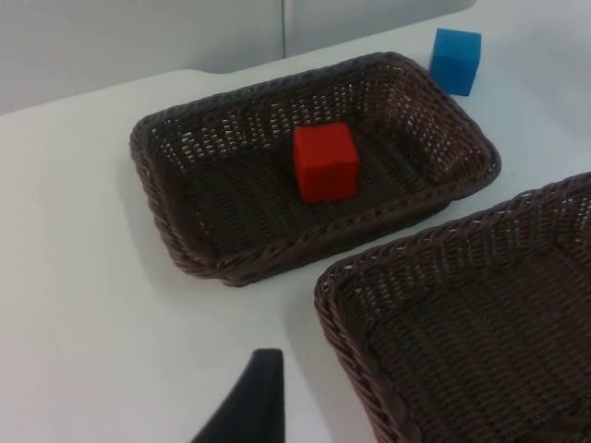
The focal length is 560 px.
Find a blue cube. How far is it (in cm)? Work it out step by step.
Location: (456, 50)
Endpoints: (432, 57), (477, 66)
Span in pixels = √((477 - 432)² + (66 - 57)²) = 46 px
Real span ≈ 4.9 cm
Distance = focal length × real span / span in pixels = 560 × 4.9 / 46 = 59.7 cm
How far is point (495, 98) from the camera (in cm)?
64.0
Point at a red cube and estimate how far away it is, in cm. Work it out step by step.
Location: (325, 154)
Endpoints: (321, 125), (331, 199)
Span in pixels = √((331 - 321)² + (199 - 125)²) = 75 px
Real span ≈ 6.7 cm
Distance = focal length × real span / span in pixels = 560 × 6.7 / 75 = 50.0 cm
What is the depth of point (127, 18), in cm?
59.9
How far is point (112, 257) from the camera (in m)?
0.509
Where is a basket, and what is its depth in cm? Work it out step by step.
Location: (214, 161)
Endpoints: (154, 214), (461, 111)
Span in pixels = √((461 - 154)² + (214 - 111)²) = 324 px
Real span ≈ 29.2 cm
Distance = focal length × real span / span in pixels = 560 × 29.2 / 324 = 50.5 cm
